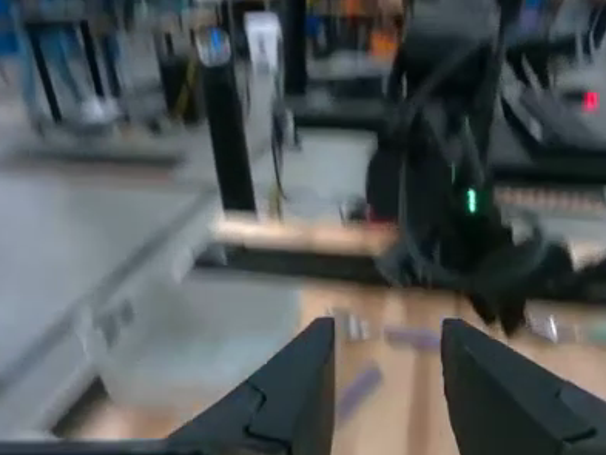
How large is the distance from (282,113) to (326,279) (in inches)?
18.69

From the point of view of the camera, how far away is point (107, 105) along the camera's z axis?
4.44 metres

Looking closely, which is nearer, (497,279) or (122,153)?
(497,279)

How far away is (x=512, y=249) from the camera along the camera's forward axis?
353mm

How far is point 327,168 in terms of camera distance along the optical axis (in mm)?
3378

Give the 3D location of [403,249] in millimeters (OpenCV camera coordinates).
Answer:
(80, 17, 394)

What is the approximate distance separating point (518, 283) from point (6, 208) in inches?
130.90

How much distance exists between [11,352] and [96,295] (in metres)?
0.40

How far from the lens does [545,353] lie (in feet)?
1.74

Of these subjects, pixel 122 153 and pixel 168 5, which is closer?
pixel 122 153

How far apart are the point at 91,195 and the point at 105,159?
648 mm

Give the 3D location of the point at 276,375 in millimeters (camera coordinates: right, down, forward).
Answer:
(-4, 22, 75)

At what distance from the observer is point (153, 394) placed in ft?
1.57

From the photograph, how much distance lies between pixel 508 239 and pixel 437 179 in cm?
8.4

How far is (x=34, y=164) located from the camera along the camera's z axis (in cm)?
376.6

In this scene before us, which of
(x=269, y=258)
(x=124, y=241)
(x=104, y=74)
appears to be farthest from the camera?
(x=104, y=74)

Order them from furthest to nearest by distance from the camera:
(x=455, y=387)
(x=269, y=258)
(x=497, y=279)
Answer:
(x=269, y=258) > (x=497, y=279) > (x=455, y=387)

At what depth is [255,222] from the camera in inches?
33.64

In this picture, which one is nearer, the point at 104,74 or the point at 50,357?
the point at 50,357

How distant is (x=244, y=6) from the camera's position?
5426 millimetres

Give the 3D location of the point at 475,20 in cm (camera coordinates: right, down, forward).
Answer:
(13.0, -15.6, 37.2)

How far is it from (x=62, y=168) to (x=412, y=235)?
12.234 ft

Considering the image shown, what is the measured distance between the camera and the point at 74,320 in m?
2.07
